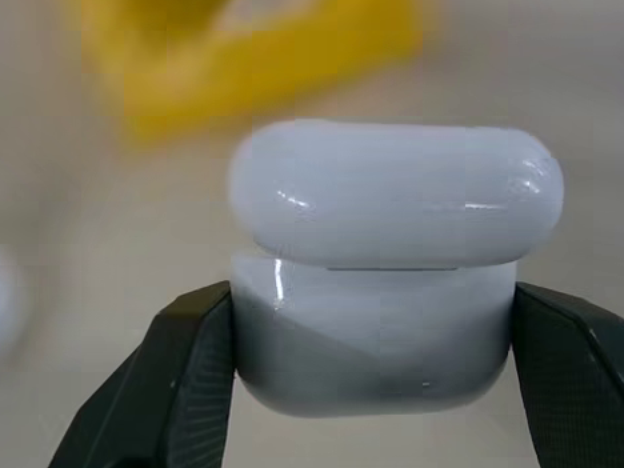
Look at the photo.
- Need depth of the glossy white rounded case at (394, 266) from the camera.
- Approximately 79 millimetres.
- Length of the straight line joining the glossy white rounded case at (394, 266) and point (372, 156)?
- It comes to 17 millimetres.
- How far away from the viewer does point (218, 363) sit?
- I'd say 81 millimetres.
